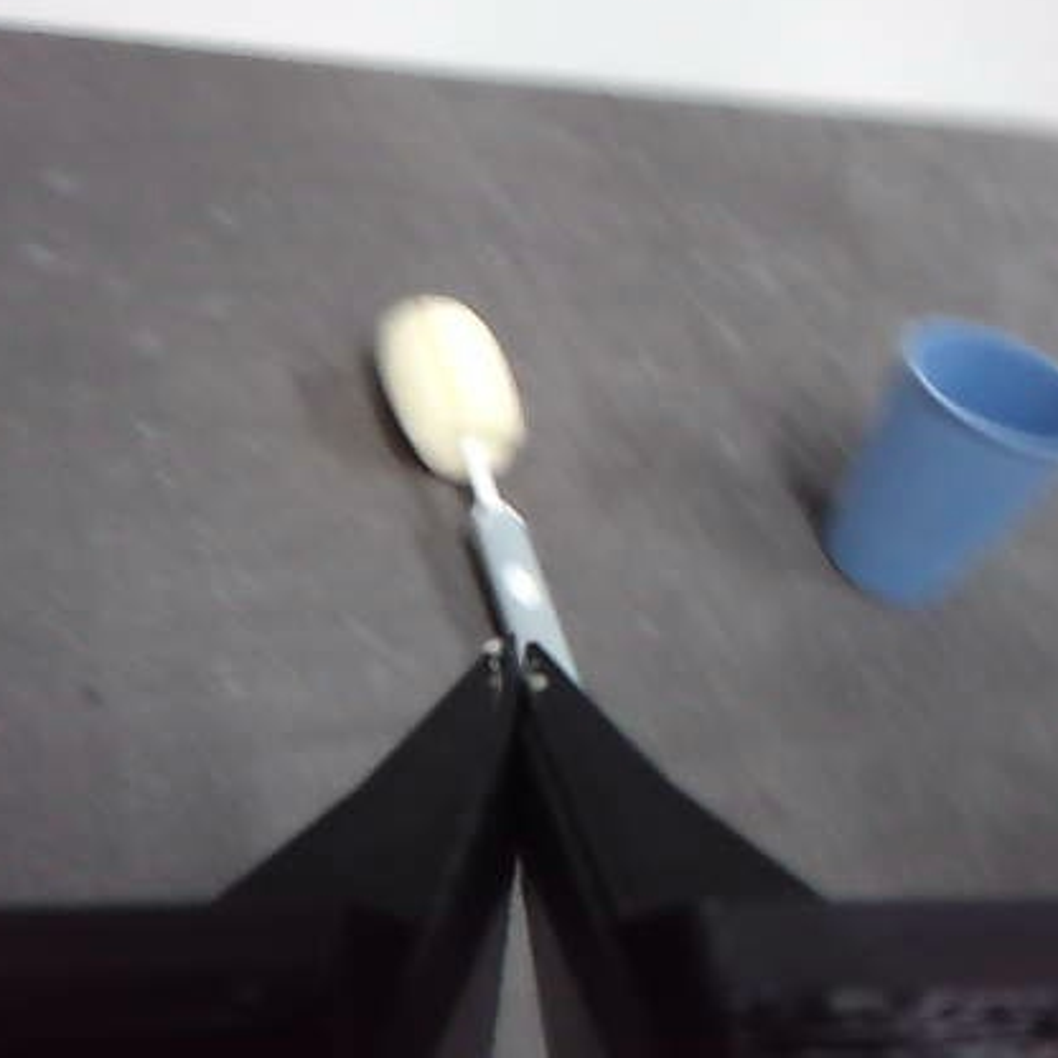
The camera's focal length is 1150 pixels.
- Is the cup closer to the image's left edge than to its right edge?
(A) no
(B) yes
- (A) no
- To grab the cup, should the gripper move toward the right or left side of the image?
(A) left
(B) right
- (B) right
